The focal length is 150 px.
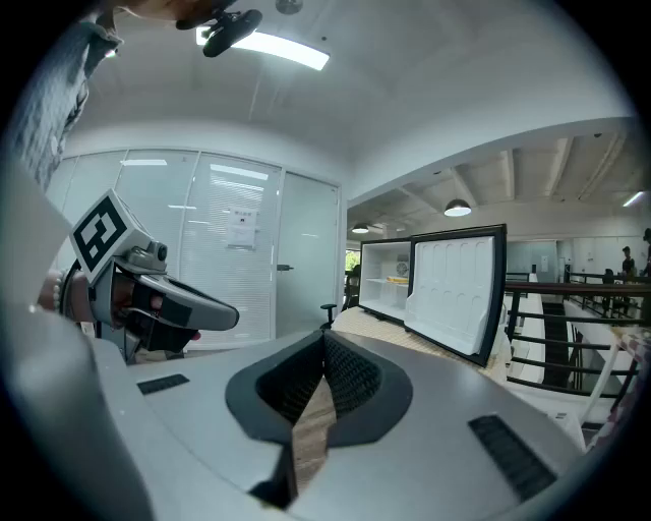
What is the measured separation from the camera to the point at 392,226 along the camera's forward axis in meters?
4.072

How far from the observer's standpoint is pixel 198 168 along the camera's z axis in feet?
4.447

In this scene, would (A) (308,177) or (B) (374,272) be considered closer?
(B) (374,272)

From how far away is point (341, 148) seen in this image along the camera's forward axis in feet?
7.749

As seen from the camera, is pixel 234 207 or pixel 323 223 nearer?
pixel 234 207

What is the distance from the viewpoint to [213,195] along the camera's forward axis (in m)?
1.471

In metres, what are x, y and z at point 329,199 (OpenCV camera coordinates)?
(0.060, -0.914, 2.292)

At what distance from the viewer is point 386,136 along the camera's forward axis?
5.687 ft

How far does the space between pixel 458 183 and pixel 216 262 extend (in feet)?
14.776

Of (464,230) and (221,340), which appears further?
(221,340)

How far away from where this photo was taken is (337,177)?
7.596 ft

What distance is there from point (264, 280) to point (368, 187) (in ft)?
6.189

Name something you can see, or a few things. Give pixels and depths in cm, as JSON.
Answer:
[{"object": "food", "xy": [399, 280], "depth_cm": 84.5}]

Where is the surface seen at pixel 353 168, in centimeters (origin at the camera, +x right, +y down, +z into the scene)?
(48.4, -155.2, 239.5)

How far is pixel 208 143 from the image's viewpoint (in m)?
1.369

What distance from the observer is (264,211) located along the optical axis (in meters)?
1.792

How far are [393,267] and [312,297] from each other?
137.8cm

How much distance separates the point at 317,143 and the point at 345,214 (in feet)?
4.063
